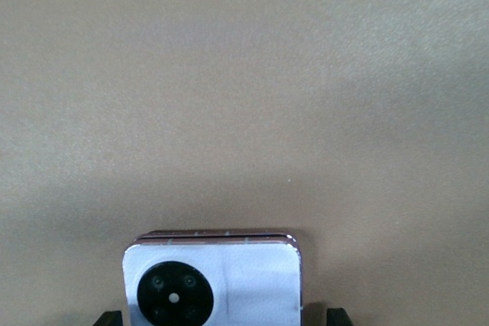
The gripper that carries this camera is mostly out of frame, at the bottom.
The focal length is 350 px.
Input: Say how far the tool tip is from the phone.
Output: 3.3 centimeters
